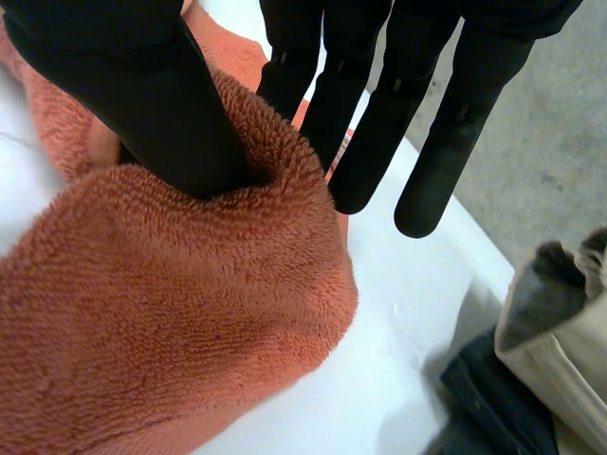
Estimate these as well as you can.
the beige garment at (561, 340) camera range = 0.15 meters
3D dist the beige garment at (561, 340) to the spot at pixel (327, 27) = 0.15 meters
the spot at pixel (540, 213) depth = 0.52 meters
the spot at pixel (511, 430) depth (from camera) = 0.17 meters
